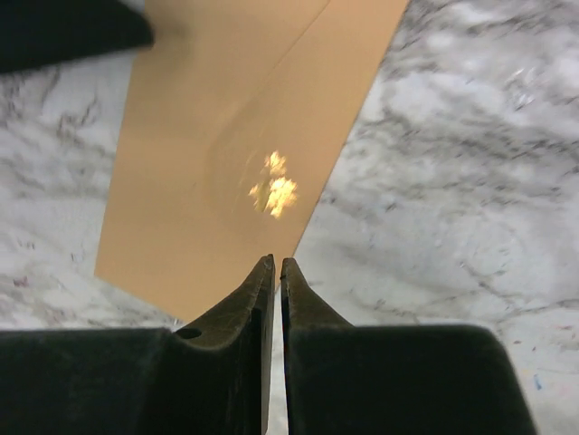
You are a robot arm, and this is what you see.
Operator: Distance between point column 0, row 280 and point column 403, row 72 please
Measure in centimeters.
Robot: Straight-line distance, point column 0, row 280 to point column 403, row 72: 29.4 cm.
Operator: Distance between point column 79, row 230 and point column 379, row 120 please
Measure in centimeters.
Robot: Straight-line distance, point column 79, row 230 to point column 379, row 120: 18.9 cm.
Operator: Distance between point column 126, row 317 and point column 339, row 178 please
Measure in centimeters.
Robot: Straight-line distance, point column 126, row 317 to point column 339, row 178: 17.2 cm.
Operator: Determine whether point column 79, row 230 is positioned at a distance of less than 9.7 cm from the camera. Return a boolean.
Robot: False
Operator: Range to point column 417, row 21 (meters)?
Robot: The camera is separated from point column 417, row 21 by 0.144 m.
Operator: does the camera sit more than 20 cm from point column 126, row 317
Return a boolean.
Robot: True
